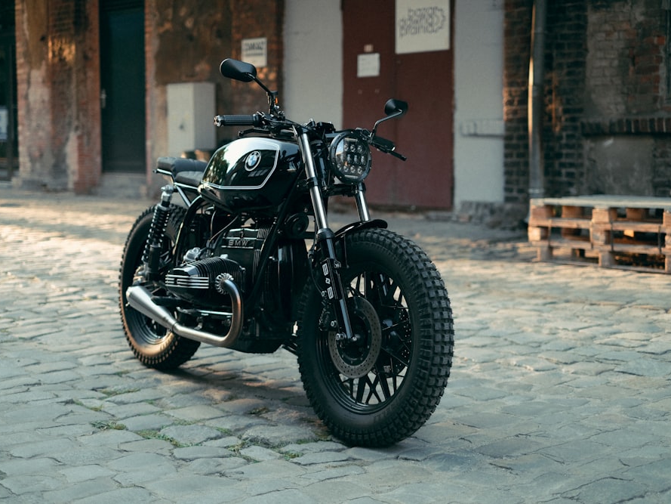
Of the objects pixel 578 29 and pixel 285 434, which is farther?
pixel 578 29

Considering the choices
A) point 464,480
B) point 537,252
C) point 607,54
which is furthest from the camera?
point 607,54

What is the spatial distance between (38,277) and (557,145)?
5929mm

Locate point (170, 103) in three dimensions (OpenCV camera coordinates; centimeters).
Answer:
(-268, -242, 1603)

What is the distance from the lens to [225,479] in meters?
3.25

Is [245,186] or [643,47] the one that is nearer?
[245,186]

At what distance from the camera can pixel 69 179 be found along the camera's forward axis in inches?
746

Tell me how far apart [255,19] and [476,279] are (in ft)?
27.0

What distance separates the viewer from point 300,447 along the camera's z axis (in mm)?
3632

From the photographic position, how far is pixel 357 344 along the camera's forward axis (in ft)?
12.2

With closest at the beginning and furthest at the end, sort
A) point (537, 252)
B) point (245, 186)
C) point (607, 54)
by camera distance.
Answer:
1. point (245, 186)
2. point (537, 252)
3. point (607, 54)

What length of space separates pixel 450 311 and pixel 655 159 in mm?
7389

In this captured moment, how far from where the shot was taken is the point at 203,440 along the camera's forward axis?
370cm

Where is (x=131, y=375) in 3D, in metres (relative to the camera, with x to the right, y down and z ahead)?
(-0.98, 0.59, 4.74)

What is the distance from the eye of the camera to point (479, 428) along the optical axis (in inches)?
153

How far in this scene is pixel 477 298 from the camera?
6.97 metres

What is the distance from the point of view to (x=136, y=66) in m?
17.6

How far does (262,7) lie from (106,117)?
4839mm

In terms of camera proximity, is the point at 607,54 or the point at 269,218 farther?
the point at 607,54

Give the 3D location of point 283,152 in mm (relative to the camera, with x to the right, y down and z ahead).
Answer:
(-216, -413, 4093)

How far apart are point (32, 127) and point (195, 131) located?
5612 millimetres

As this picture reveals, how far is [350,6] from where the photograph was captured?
44.1 ft

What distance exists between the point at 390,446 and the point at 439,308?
0.56m
